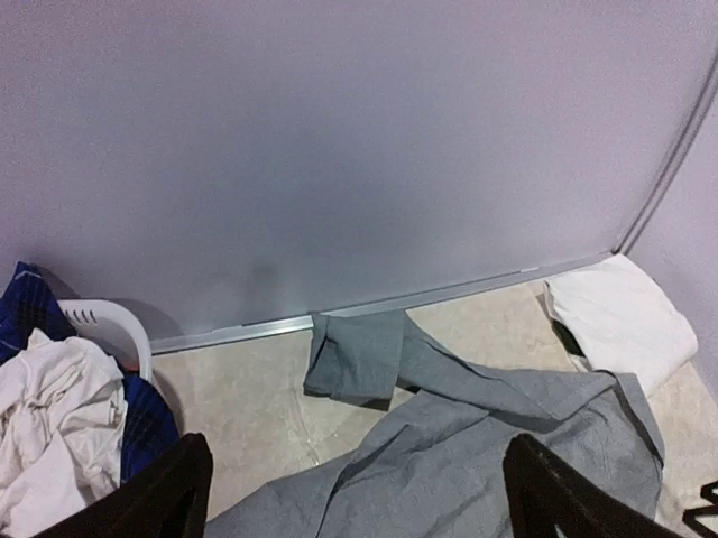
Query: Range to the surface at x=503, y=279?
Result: Roughly 61.1cm.
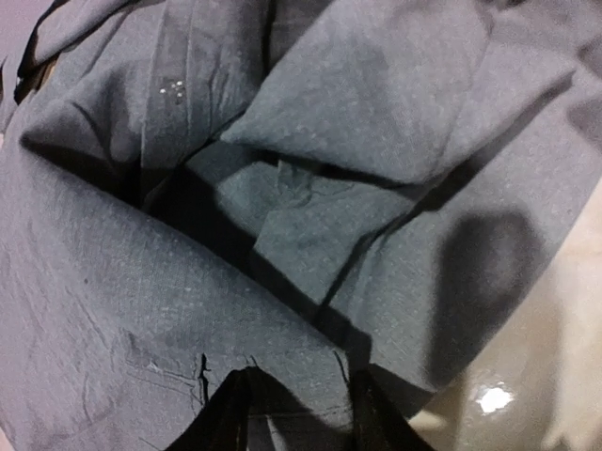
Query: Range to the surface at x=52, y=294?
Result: Roughly 16.2cm.
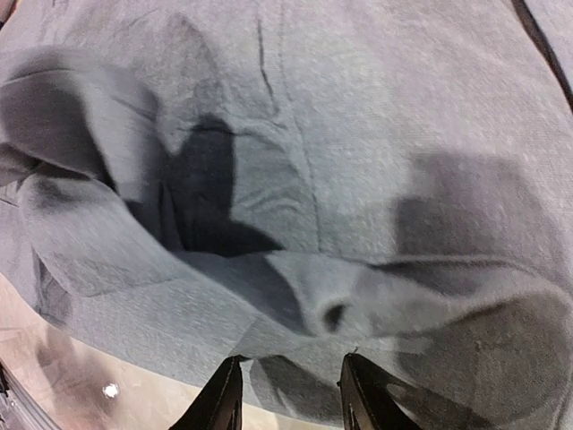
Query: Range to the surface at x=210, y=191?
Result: Roughly 11.0cm.
